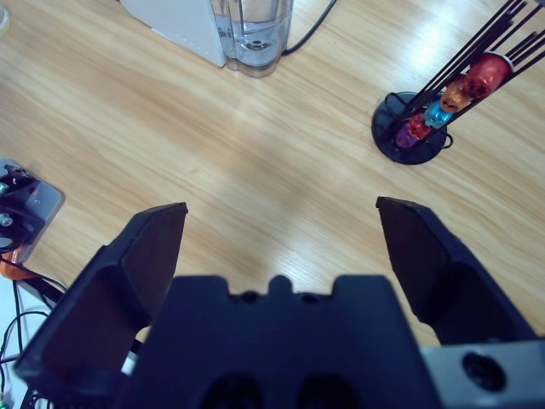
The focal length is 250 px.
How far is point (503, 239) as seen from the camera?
1.209ft

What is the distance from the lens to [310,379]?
0.133ft

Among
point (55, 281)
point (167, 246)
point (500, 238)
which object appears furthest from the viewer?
point (500, 238)

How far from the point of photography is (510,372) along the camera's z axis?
4.3cm

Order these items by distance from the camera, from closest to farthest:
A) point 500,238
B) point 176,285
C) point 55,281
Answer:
1. point 176,285
2. point 55,281
3. point 500,238

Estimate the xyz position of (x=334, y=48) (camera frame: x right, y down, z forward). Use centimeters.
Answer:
(8.4, -25.8, 38.8)

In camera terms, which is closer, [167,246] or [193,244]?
[167,246]

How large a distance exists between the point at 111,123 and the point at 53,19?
21.0 cm

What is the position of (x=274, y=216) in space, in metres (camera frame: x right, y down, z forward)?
(-0.008, 0.001, 0.357)

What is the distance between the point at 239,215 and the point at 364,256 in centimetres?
18.4

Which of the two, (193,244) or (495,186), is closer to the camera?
(193,244)

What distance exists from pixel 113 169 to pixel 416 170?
435 mm

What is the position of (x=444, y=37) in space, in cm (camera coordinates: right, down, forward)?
(26.5, -28.9, 40.0)

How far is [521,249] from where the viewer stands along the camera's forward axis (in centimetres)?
36.8

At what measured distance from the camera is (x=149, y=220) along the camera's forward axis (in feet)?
0.292

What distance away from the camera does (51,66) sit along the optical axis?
14.34 inches

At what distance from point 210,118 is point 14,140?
0.928 ft

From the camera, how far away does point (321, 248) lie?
13.99 inches

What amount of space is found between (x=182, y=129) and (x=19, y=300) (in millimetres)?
318

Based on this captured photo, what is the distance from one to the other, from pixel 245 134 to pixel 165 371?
358mm

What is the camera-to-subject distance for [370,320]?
0.156ft

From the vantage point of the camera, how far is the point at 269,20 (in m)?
0.287

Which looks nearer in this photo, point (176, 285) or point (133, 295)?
point (176, 285)
